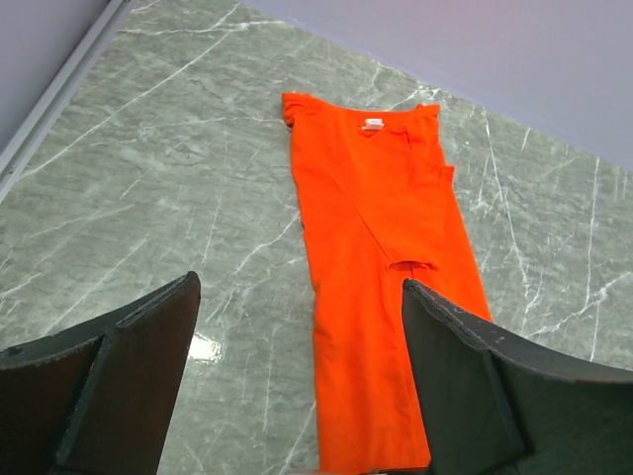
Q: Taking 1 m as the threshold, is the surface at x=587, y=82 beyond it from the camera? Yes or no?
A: no
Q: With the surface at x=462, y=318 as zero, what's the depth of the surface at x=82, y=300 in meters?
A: The surface at x=82, y=300 is farther by 0.243 m.
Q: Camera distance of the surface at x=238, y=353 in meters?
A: Depth: 0.369 m.
